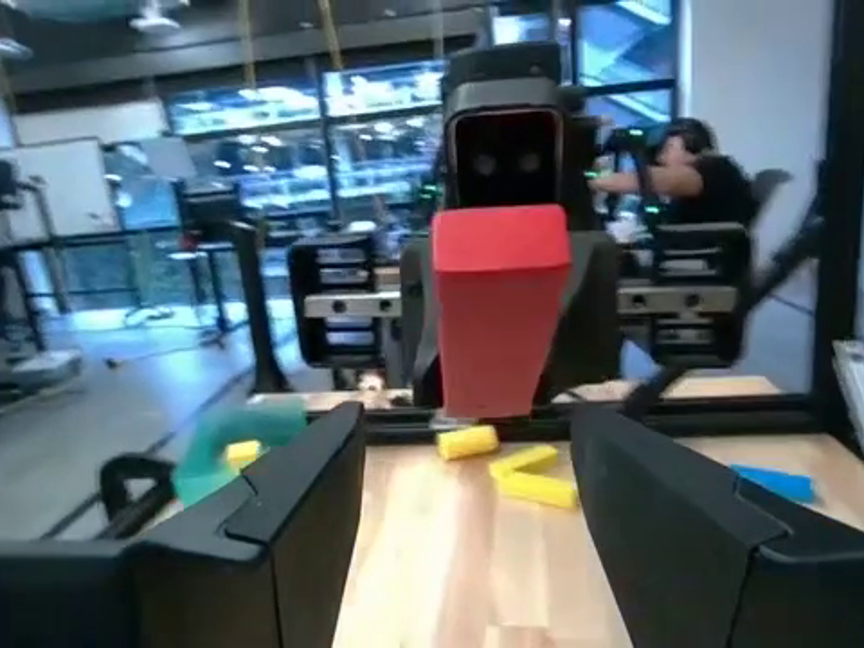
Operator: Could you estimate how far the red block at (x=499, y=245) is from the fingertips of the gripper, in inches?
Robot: 1.4 in
